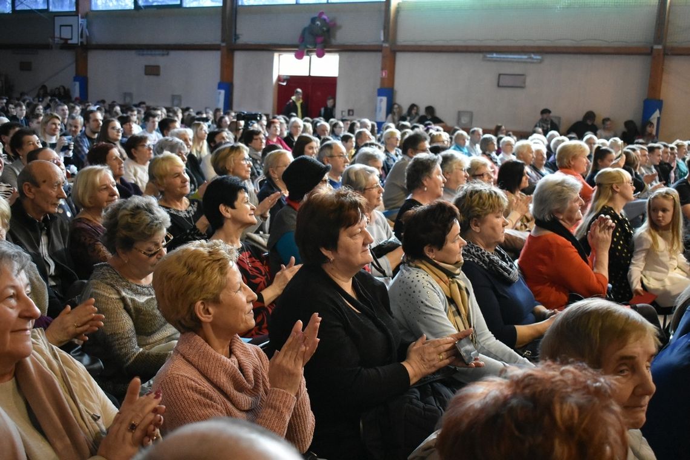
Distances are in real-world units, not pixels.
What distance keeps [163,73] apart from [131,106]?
591 centimetres

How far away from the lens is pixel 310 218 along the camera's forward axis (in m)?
2.49

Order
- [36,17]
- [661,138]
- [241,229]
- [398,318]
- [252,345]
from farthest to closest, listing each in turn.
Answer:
[36,17] → [661,138] → [241,229] → [398,318] → [252,345]

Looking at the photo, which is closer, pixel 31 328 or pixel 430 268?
pixel 31 328

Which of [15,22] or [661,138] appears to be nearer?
[661,138]

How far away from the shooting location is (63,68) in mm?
21656

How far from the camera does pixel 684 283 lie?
4277 mm

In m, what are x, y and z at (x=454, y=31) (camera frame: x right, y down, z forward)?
(2.48, -4.47, 15.23)

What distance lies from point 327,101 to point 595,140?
30.3ft

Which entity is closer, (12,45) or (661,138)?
(661,138)

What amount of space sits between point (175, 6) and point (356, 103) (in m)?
6.29

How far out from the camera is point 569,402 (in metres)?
1.02

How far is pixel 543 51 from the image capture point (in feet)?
46.7

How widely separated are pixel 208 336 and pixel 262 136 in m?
5.60

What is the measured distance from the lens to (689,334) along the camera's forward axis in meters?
2.12

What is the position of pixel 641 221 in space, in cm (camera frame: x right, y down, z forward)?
(252, -7, 573)

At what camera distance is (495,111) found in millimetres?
15203

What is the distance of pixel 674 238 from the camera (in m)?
4.42

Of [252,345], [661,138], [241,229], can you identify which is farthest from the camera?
[661,138]

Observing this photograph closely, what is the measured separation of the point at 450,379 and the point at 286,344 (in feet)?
3.27

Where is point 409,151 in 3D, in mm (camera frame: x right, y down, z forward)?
(646, -786, 6773)

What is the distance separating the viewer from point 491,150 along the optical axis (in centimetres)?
891

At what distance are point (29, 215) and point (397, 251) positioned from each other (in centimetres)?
193
